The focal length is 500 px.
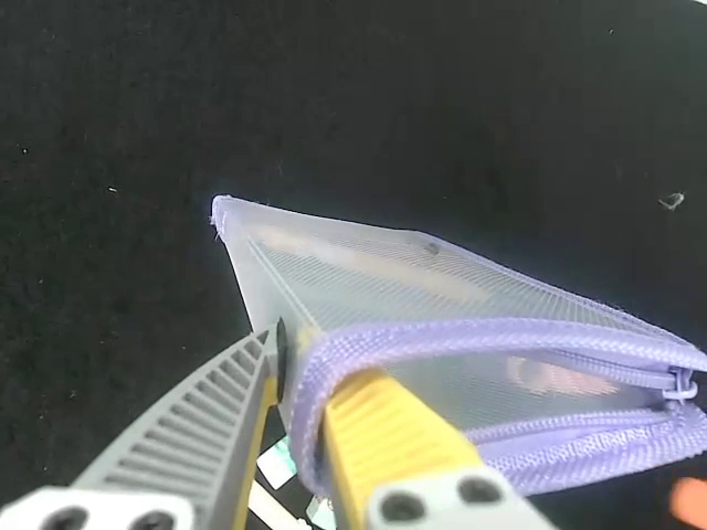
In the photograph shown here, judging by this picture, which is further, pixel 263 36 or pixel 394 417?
pixel 263 36

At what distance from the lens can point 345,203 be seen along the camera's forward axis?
315 mm

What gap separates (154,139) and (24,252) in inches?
3.59

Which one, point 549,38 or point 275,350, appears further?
point 549,38

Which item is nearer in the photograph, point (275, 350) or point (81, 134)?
point (275, 350)

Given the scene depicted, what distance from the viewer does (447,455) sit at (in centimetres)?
8.3

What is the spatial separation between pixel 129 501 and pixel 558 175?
35.5 centimetres

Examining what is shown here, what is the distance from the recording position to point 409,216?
325 mm

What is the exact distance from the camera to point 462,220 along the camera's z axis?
1.101ft

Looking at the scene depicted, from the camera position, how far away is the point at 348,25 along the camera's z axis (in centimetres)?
32.1

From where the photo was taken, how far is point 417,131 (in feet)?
1.08

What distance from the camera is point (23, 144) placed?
27.1cm

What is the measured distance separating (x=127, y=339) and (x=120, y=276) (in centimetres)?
3.5

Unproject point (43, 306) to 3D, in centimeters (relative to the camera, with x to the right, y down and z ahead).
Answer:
(-15.9, 2.6, 26.9)

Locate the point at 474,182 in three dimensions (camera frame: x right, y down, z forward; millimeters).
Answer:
(90, -51, 340)

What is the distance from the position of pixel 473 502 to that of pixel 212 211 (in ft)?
0.77

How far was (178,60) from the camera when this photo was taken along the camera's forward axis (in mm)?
293
